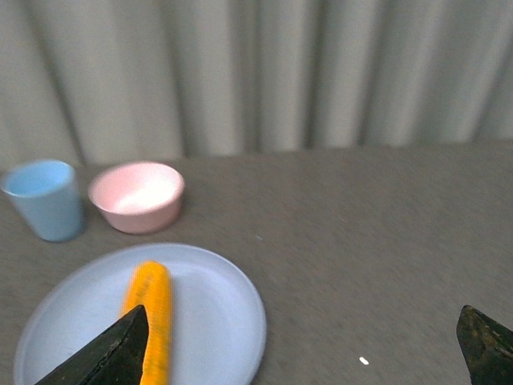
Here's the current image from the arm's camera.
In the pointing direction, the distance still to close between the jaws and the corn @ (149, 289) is 21.3 cm.
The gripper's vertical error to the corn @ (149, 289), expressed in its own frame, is 16.7 cm down.
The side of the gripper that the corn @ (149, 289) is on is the left.
